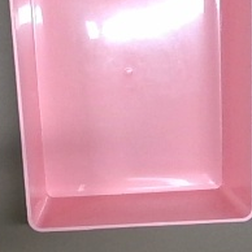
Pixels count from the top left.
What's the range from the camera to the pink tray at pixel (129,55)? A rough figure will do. 24 inches.
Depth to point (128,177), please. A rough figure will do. 25 inches.
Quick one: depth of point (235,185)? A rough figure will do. 23 inches.
